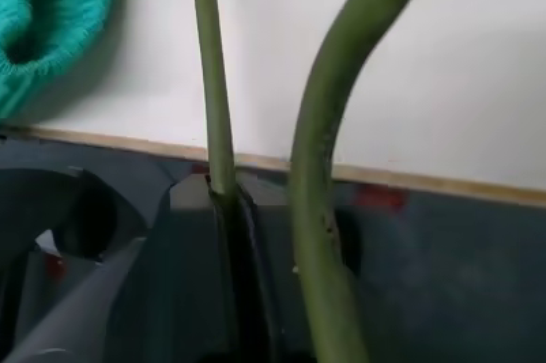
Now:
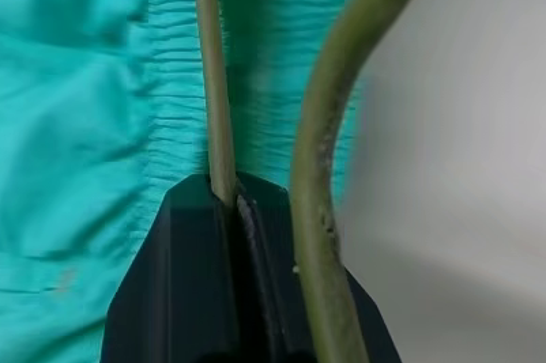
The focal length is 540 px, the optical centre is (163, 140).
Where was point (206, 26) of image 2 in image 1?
moved
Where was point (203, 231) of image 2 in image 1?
on the gripper
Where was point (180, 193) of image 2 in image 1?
on the gripper
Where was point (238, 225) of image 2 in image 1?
on the gripper
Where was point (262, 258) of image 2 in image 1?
on the gripper
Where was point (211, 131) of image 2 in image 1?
moved
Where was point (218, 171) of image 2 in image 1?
on the gripper
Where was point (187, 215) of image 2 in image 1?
on the gripper
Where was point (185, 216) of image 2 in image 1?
on the gripper
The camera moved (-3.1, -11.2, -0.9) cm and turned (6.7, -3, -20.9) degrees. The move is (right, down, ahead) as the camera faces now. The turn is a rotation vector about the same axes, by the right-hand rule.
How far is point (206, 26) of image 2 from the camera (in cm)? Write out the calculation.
In image 1: it moved, so can't triangulate
Estimated depth ≈ 8.8 cm
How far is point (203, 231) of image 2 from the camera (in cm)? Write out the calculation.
In image 1: it moves with the camera, so can't triangulate
Estimated depth ≈ 7.0 cm
